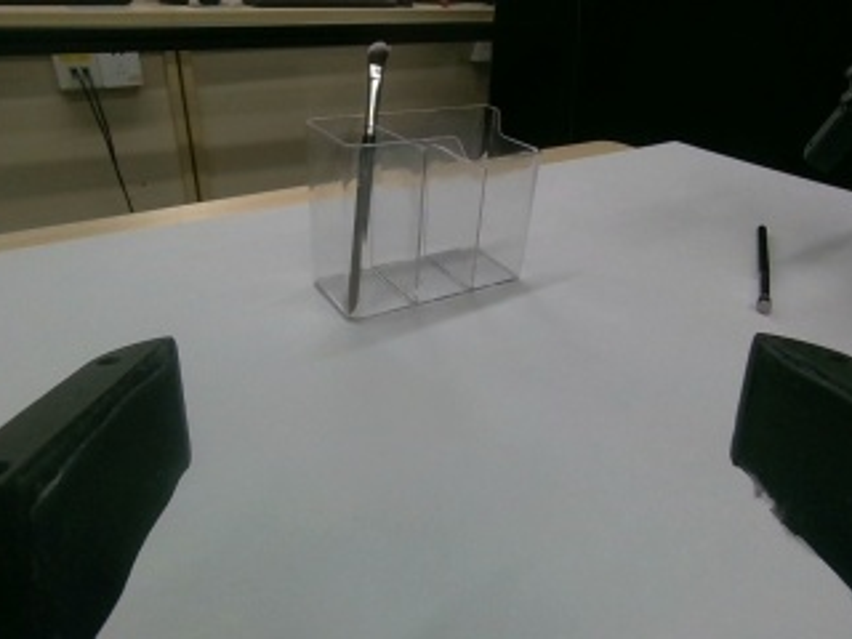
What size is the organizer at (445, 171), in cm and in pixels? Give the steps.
Real span ≈ 13.1 cm
Edges: (313, 220), (530, 203)
Span in pixels = √((530 − 313)² + (220 − 203)²) = 218 px
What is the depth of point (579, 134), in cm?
156.8
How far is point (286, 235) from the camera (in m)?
0.430
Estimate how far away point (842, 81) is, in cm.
97.3
